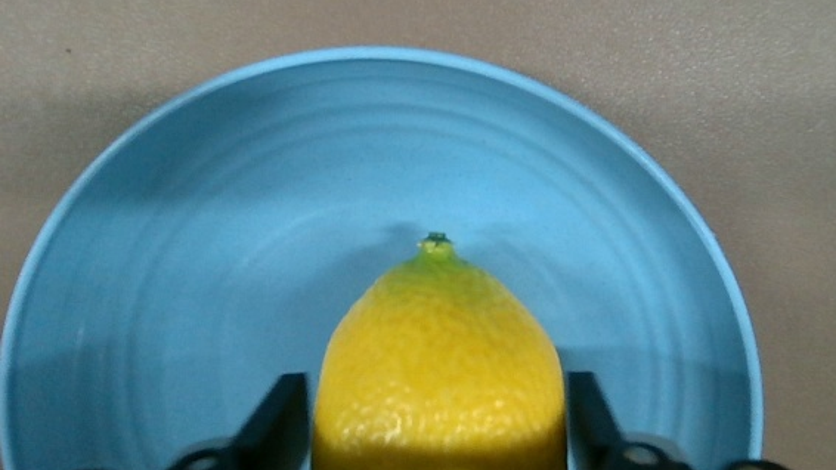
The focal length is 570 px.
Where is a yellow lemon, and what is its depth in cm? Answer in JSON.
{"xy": [439, 387], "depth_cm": 10.8}
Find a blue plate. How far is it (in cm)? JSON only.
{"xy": [223, 226], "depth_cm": 15.2}
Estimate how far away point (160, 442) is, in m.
0.159
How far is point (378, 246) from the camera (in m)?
0.158
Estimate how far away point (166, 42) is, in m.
0.159
